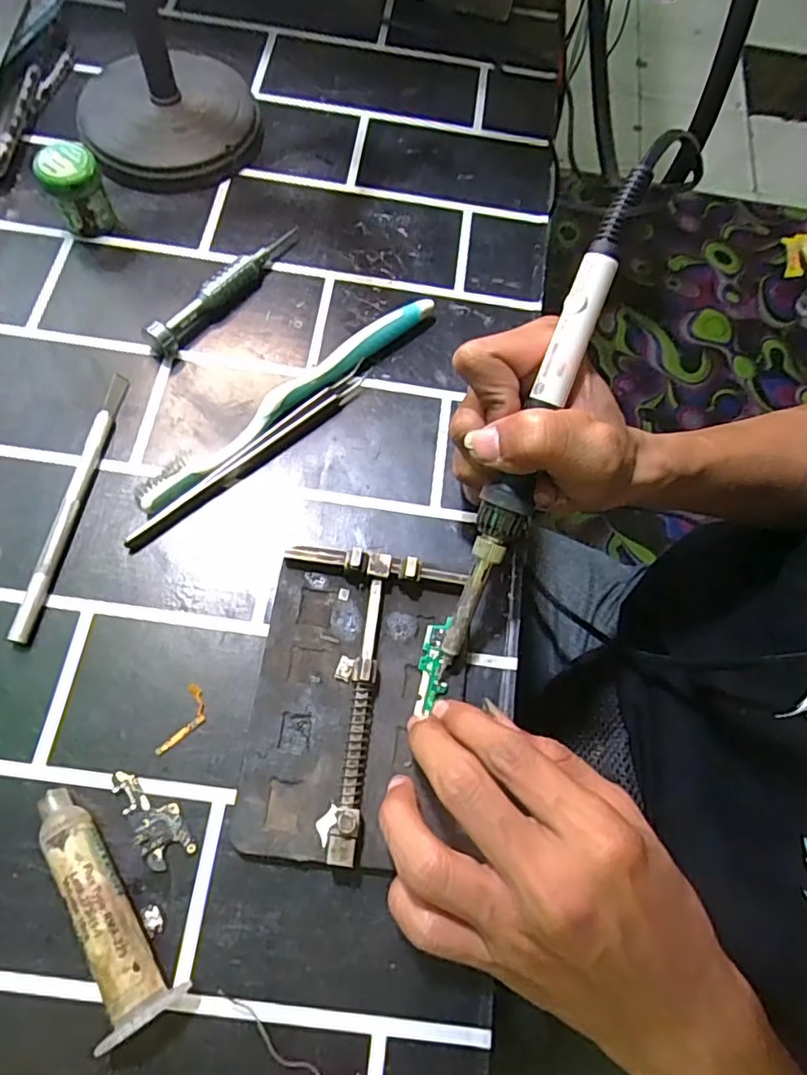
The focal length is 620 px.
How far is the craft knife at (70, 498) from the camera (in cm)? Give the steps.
Edges: (123, 378), (15, 646)
True size across the view: about 13.7 cm
Apparent size = sqrt((123 - 15)^2 + (646 - 378)^2) = 289 px
Depth = focal length * true size / apparent size = 620 * 13.7 / 289 = 29.4 cm
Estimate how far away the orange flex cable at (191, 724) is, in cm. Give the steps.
Edges: (199, 686), (162, 756)
True size across the view: about 3.4 cm
Apparent size = sqrt((199 - 162)^2 + (756 - 686)^2) = 79 px
Depth = focal length * true size / apparent size = 620 * 3.4 / 79 = 26.7 cm
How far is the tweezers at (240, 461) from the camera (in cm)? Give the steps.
Edges: (124, 547), (363, 376)
True size across the view: about 14.6 cm
Apparent size = sqrt((363 - 124)^2 + (547 - 376)^2) = 294 px
Depth = focal length * true size / apparent size = 620 * 14.6 / 294 = 30.8 cm
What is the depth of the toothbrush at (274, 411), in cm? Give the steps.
Edges: (138, 506), (428, 299)
True size across the view: about 18.5 cm
Apparent size = sqrt((428 - 138)^2 + (506 - 299)^2) = 356 px
Depth = focal length * true size / apparent size = 620 * 18.5 / 356 = 32.2 cm
